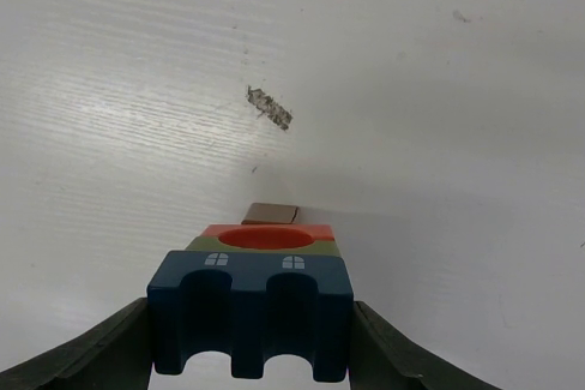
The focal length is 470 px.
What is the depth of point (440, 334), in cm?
30.0
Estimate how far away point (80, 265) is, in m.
0.301
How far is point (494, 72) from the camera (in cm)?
26.1
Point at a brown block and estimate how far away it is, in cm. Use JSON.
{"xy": [261, 214], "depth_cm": 26.7}
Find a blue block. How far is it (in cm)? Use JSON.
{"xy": [253, 307], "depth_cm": 13.5}
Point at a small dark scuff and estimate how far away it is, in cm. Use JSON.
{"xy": [264, 102], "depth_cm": 27.2}
